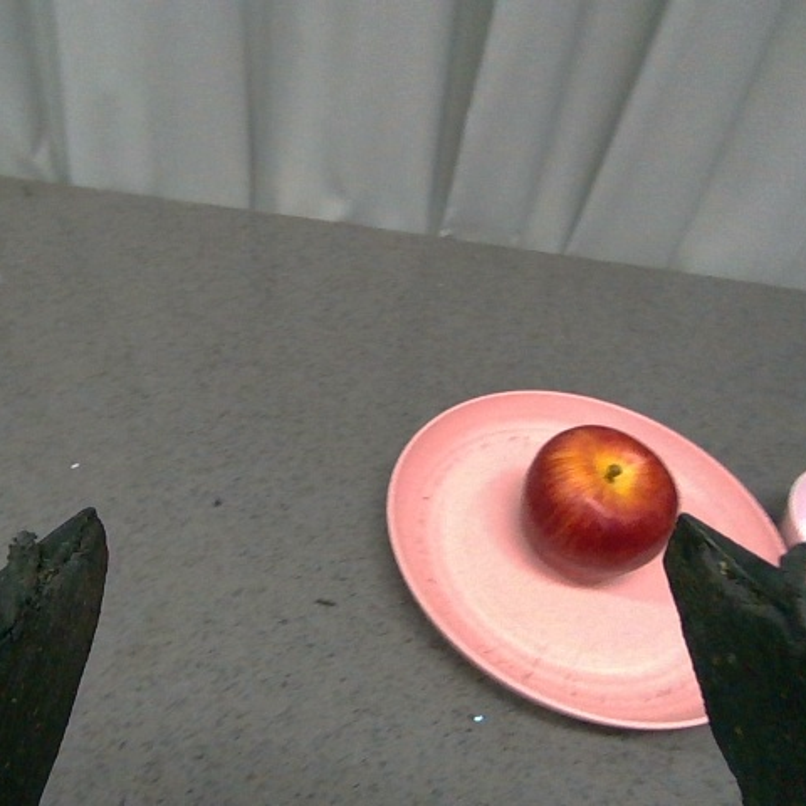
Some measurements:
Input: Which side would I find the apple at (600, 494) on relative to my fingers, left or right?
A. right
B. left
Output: A
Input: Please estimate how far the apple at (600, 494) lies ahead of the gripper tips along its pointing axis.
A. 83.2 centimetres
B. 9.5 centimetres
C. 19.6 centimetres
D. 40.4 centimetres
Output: C
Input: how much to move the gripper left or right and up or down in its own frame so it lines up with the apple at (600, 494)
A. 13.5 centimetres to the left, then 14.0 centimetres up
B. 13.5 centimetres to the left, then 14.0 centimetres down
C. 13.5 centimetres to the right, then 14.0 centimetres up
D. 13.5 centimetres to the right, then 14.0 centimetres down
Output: D
